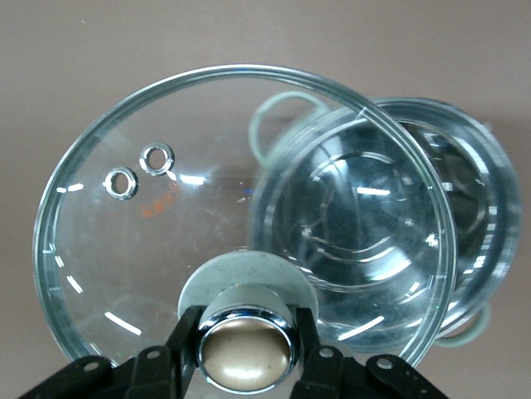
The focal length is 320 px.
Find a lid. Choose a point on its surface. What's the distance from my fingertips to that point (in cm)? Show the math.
Where the fingertips would meet: pixel (247, 324), depth ≈ 16.4 cm
Lid: pixel (345, 208), depth ≈ 26.3 cm
Ahead = object depth − fingertip depth = 26.3 − 16.4 = 9.9 cm
Right of the fingertips ≈ 7.4 cm
Down from the fingertips ≈ -5.8 cm
Total distance = √(ahead² + right² + down²) = √(9.9² + 7.4² + (-5.8)²) = 13.7 cm
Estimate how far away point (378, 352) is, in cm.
21.1
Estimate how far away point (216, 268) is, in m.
0.155
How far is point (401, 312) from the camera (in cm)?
21.5
